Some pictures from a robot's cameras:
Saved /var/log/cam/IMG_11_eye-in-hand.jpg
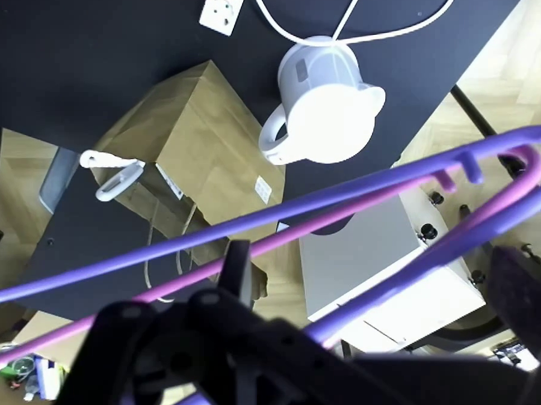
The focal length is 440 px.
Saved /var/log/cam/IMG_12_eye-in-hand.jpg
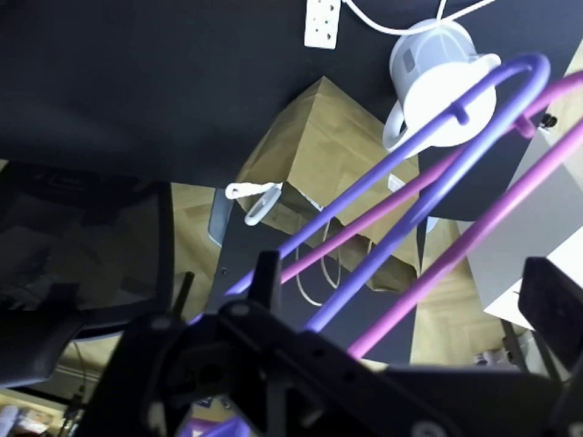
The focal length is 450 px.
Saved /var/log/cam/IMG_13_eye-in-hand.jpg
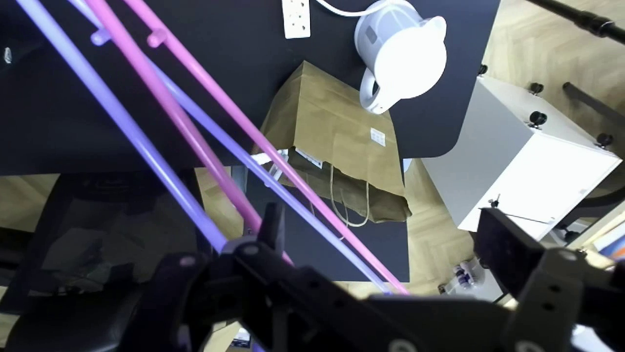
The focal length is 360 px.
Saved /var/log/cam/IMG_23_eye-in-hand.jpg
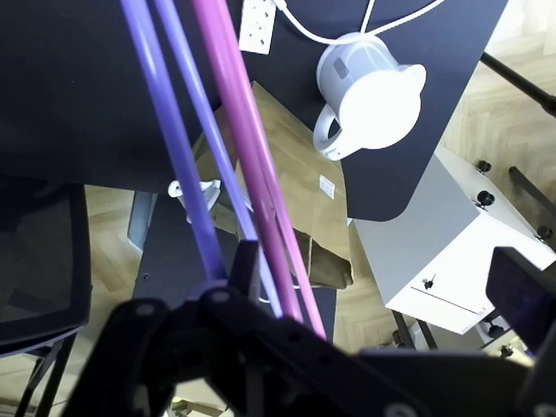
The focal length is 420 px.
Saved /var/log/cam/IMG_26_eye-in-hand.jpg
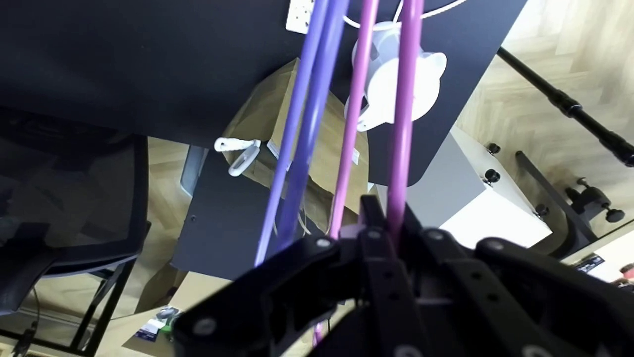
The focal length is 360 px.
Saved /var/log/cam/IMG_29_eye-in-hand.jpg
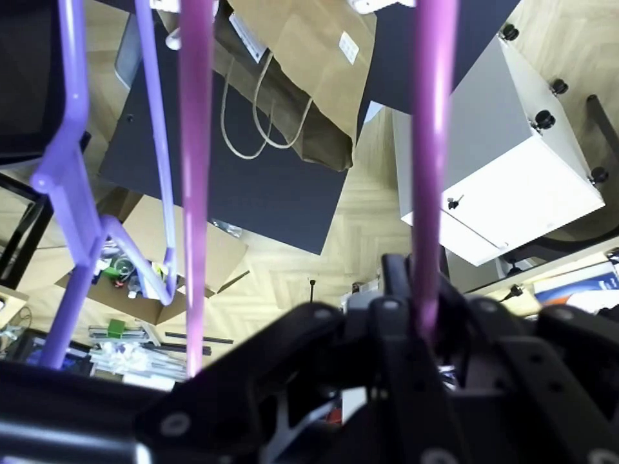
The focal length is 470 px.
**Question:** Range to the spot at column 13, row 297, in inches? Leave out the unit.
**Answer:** 60.7

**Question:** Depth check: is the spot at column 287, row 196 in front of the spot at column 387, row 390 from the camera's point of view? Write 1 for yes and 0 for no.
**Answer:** 0

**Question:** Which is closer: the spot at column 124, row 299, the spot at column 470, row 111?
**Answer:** spot at column 470, row 111

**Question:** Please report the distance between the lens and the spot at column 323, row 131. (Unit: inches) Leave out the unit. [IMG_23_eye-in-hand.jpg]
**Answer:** 28.5

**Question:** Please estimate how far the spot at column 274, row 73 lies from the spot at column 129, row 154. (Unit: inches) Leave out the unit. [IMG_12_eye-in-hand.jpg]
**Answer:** 13.7

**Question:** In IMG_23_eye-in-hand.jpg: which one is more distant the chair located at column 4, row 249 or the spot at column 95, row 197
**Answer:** spot at column 95, row 197

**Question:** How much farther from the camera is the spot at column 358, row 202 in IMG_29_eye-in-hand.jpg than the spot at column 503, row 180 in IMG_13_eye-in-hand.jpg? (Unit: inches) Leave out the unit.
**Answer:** 38.6

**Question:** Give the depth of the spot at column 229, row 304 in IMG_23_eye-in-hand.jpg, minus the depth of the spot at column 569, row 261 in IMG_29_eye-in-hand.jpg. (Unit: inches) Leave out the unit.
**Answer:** -52.4

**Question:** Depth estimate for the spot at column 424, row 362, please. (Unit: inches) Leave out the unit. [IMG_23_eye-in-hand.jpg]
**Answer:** 3.6

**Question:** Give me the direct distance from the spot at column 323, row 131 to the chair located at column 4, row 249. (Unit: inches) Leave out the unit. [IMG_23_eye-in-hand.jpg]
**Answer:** 26.8

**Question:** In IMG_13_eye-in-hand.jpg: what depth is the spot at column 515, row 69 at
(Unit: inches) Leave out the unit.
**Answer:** 64.6

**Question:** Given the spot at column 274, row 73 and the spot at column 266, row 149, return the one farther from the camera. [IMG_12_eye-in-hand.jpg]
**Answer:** spot at column 274, row 73

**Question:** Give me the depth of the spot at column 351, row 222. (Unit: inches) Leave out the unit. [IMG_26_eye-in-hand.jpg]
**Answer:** 26.9

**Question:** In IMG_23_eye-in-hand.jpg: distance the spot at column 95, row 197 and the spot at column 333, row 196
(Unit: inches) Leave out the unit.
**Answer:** 52.9

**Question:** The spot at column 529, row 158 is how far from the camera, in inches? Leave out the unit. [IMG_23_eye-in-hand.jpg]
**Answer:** 72.4

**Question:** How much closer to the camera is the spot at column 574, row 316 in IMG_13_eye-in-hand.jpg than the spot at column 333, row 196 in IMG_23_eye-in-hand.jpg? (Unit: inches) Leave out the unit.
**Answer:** 25.2

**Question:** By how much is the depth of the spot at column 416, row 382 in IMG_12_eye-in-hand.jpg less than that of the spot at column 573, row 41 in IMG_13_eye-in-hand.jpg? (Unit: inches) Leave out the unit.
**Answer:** 58.7

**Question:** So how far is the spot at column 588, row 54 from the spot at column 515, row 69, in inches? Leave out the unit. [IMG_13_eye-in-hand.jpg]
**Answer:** 12.8

